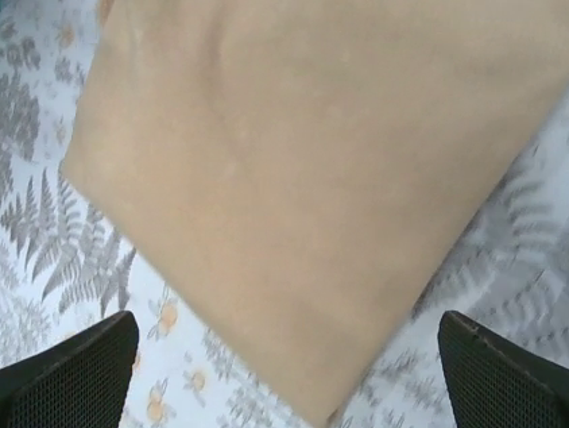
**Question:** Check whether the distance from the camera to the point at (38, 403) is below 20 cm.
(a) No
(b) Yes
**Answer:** b

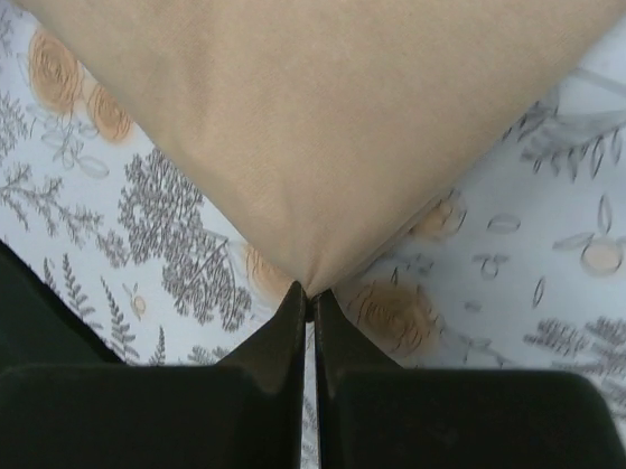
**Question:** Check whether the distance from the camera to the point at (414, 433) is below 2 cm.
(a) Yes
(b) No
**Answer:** b

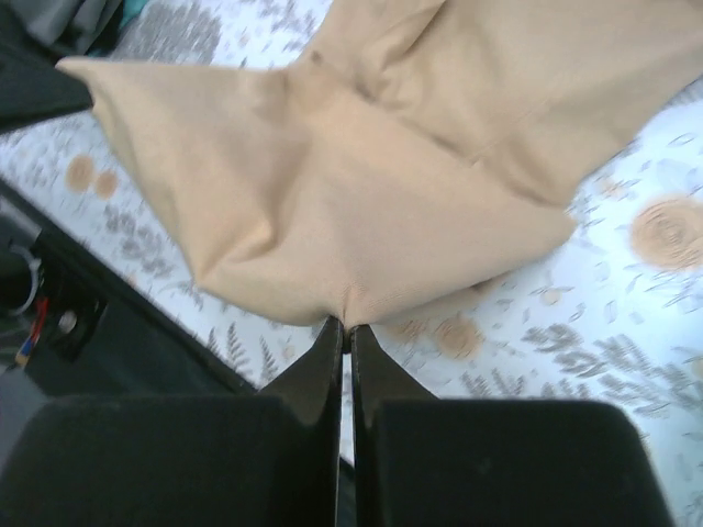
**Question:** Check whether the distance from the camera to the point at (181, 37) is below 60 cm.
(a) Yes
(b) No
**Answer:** a

